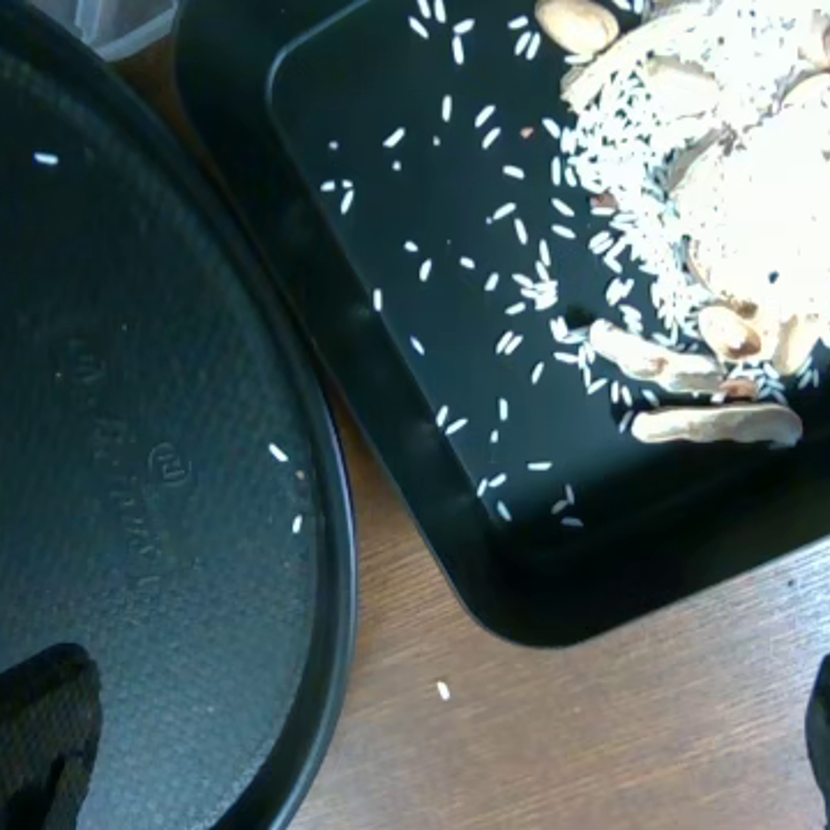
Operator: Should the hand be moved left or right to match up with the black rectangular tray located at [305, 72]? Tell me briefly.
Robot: Left for the black rectangular tray.
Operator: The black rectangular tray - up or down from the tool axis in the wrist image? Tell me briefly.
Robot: Head up to aim at the black rectangular tray.
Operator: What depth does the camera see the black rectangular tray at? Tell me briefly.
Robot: 206 mm, roughly.
